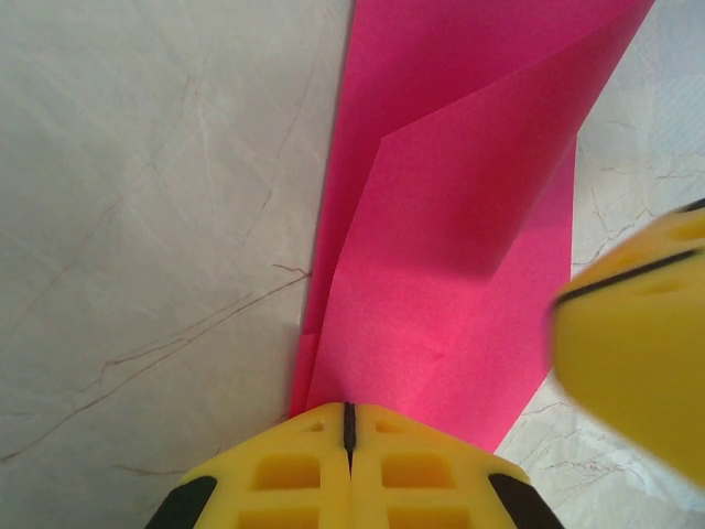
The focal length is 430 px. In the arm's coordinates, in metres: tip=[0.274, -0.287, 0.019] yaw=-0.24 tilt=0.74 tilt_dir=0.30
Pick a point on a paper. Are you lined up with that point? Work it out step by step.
Paper: pixel (442, 259)
Going straight down, the gripper lands at: (343, 425)
Offset right in the picture ≈ 0.028 m
Offset up in the picture ≈ 0.035 m
Picture right, in the arm's axes = (cos(yaw), sin(yaw)) = (cos(-0.24), sin(-0.24)) = (0.971, -0.238)
Picture up, in the arm's axes = (-sin(yaw), cos(yaw)) = (0.238, 0.971)
Move = offset right × picture right + offset up × picture up = 0.028 × (0.971, -0.238) + 0.035 × (0.238, 0.971) = (0.036, 0.027) m
Target = tip + move = (0.274, -0.287) + (0.036, 0.027) = (0.310, -0.260) m
Length of the move = √(0.036² + 0.027²) = 0.045 m
Lined up (within 0.02 m)? 0.045 ≥ 0.02, so no
